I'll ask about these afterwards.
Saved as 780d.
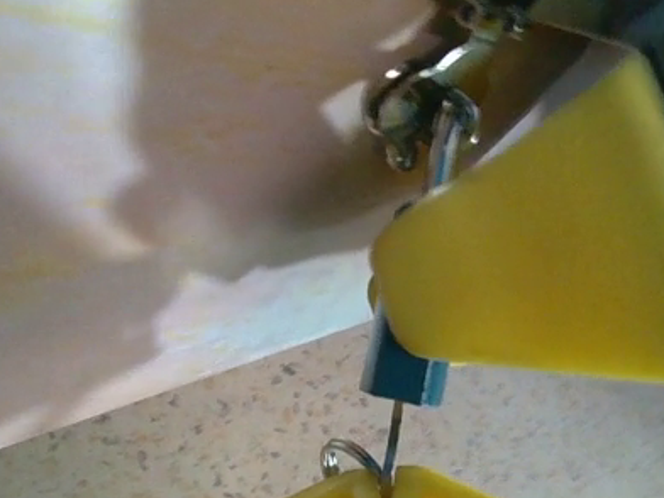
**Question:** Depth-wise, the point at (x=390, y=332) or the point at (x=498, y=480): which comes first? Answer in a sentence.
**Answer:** Measured from the camera, the closer of the point at (x=390, y=332) and the point at (x=498, y=480) is the point at (x=390, y=332).

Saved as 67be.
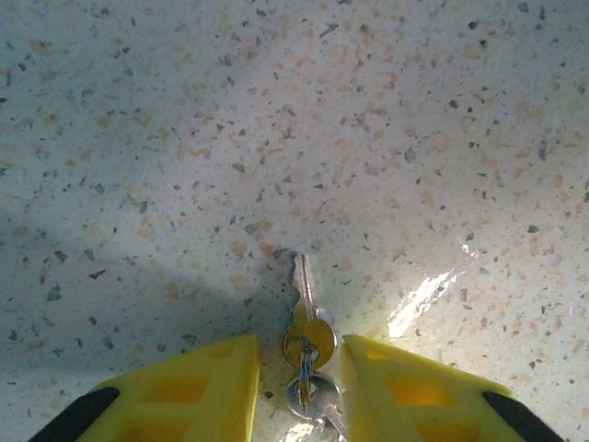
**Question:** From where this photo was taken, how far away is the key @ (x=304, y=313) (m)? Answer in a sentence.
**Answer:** In camera coordinates, the key @ (x=304, y=313) has a depth of 0.094 metres.

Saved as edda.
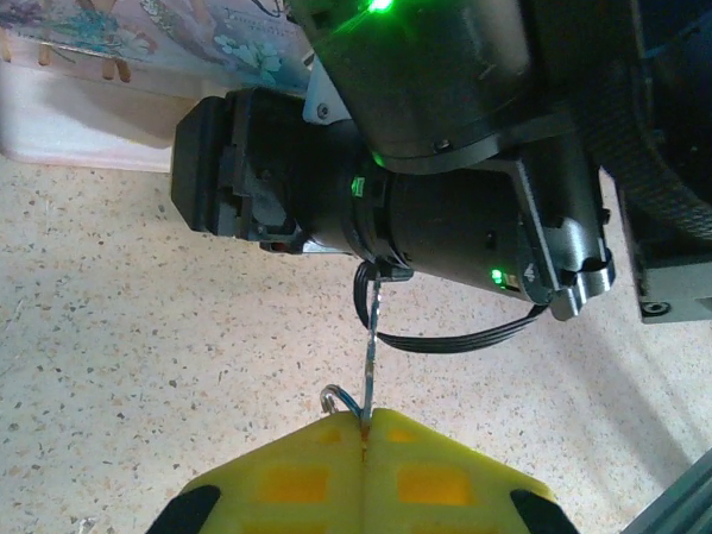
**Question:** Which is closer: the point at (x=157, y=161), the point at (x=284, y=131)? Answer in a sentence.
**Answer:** When the point at (x=157, y=161) and the point at (x=284, y=131) are compared by distance to the camera, the closer is the point at (x=284, y=131).

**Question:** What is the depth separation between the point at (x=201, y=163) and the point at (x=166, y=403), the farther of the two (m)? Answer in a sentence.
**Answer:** Taking the point at (x=201, y=163) as the reference, the point at (x=166, y=403) is farther away by 0.032 metres.

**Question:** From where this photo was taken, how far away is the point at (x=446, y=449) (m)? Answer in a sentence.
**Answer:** The camera is separated from the point at (x=446, y=449) by 0.074 metres.

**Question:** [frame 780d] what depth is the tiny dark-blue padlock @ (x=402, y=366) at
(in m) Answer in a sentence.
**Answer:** From the look of it, the tiny dark-blue padlock @ (x=402, y=366) is 0.080 metres from the camera.

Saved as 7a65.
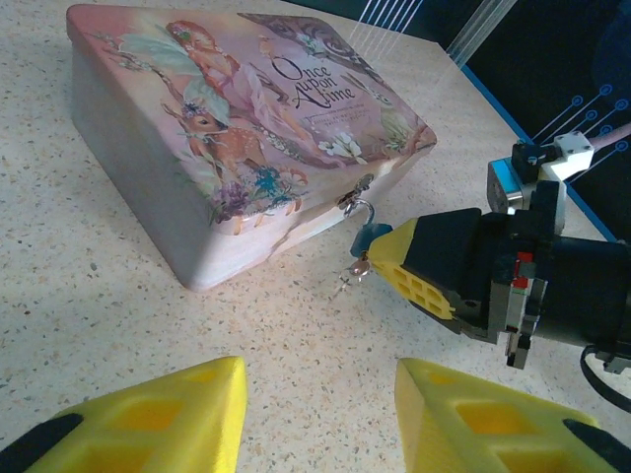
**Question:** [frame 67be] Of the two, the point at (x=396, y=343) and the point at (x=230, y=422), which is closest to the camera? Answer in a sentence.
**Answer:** Looking at the point at (x=396, y=343) and the point at (x=230, y=422), the camera sits closer to the point at (x=230, y=422).

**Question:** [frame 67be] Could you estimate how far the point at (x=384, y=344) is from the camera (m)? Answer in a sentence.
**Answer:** From where the picture was taken, the point at (x=384, y=344) is about 0.082 metres away.

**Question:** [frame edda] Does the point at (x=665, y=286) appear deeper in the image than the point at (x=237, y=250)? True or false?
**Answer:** false

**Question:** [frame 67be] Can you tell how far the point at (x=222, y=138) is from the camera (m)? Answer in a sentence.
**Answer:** The distance from the camera to the point at (x=222, y=138) is 0.091 metres.

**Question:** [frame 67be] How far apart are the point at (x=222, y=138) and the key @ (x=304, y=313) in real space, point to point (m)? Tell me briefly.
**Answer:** Straight-line distance, the point at (x=222, y=138) to the key @ (x=304, y=313): 0.050 metres.

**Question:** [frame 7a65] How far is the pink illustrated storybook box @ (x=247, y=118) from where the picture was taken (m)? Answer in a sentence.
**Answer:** Along the camera's viewing axis, the pink illustrated storybook box @ (x=247, y=118) is 0.242 metres out.

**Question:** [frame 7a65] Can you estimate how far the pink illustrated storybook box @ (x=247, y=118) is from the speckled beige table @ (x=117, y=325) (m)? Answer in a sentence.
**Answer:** A straight line from the speckled beige table @ (x=117, y=325) to the pink illustrated storybook box @ (x=247, y=118) would be 0.147 metres long.

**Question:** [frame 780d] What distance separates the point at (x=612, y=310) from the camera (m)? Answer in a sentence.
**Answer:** In camera coordinates, the point at (x=612, y=310) has a depth of 0.065 metres.

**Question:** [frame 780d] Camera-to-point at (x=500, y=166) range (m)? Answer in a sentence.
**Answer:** Measured from the camera, the point at (x=500, y=166) is 0.071 metres away.

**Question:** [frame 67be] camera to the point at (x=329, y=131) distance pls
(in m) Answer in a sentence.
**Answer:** In camera coordinates, the point at (x=329, y=131) has a depth of 0.092 metres.

